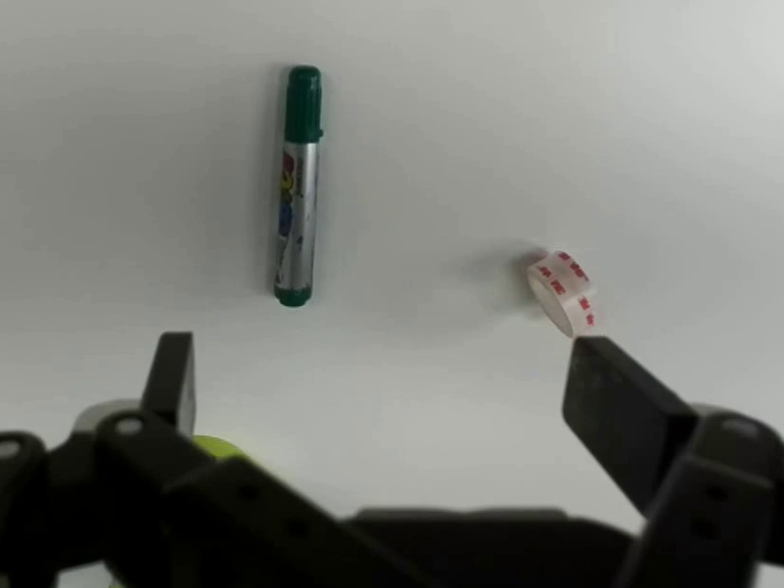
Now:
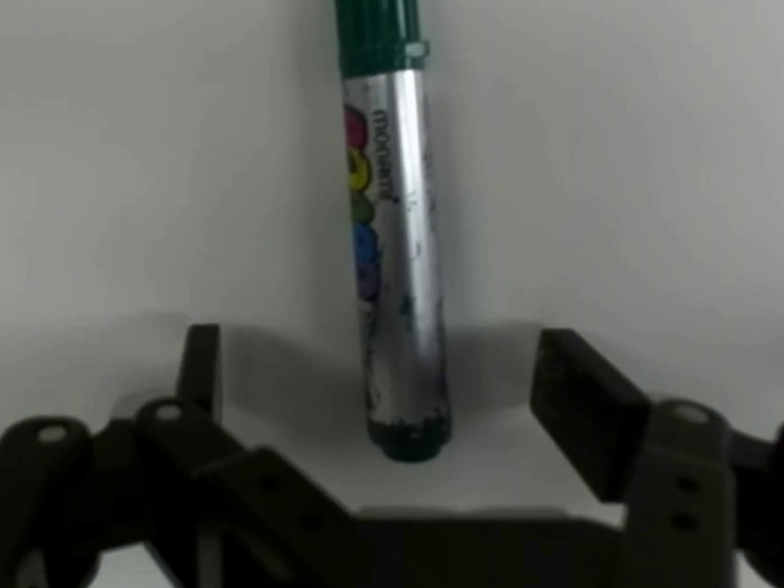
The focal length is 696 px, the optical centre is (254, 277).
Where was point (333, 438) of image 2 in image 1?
[255, 296]
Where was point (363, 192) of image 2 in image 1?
[288, 190]
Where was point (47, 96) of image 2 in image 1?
[142, 123]
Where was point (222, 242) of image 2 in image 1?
[216, 201]
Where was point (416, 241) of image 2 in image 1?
[307, 212]
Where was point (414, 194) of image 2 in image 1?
[309, 193]
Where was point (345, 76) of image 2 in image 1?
[286, 139]
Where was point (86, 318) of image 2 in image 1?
[143, 231]
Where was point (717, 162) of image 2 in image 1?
[433, 188]
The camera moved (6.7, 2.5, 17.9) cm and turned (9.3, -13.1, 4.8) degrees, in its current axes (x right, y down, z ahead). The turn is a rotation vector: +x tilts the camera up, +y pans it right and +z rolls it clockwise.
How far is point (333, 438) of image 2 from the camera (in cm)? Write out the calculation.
Same point in image 1: (255, 296)
Lens distortion: small
Without the rotation = (255, 296) rotated by (-9.3, 13.1, -4.8) degrees = (425, 406)
Shift in x = 425 - 333 = 92 px
Pixels from centre = 425 - 254 = 171 px
Depth = (focal length * move right - pixels from centre * move ahead) / shift = (696 * 6.7 - 171 * 17.9) / 92 = (4663.2 - 3060.9) / 92 = 1602.3 / 92 = 17.4 cm
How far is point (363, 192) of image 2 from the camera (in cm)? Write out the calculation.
Same point in image 1: (288, 190)
Lens distortion: small
Without the rotation = (288, 190) rotated by (-9.3, 13.1, -4.8) degrees = (449, 293)
Shift in y = 293 - 192 = 101 px
Pixels from centre = 293 - 277 = 16 px
Depth = (focal length * move down - pixels from centre * move ahead) / shift = (696 * 2.5 - 16 * 17.9) / 101 = (1740 - 286.4) / 101 = 1453.6 / 101 = 14.4 cm
